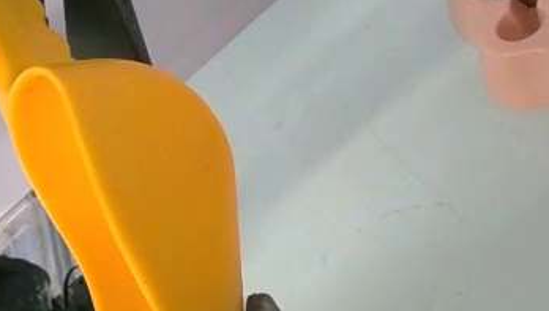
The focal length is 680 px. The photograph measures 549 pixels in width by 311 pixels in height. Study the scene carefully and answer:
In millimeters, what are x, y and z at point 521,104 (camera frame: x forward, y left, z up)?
(541, -188, 37)

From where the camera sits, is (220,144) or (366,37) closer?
(220,144)

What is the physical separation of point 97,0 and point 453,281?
0.339 m

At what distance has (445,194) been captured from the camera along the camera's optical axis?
536mm

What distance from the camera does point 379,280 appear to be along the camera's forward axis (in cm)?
52.5

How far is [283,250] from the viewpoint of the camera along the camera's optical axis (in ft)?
1.955

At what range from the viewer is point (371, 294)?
52.3cm

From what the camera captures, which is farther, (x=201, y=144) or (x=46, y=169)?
(x=46, y=169)

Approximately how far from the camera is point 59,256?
769 millimetres

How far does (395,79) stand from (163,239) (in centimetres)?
53.8

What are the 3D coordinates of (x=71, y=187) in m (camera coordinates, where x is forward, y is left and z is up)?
(0.171, 0.052, -0.008)

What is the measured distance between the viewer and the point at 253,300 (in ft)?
0.442

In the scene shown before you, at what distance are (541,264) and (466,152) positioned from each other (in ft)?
0.383

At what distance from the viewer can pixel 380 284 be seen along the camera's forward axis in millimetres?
523

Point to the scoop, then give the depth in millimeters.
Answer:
[139,174], 126 millimeters

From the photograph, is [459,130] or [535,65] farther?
[459,130]

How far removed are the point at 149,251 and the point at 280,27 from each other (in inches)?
26.63

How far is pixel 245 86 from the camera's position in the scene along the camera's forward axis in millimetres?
753
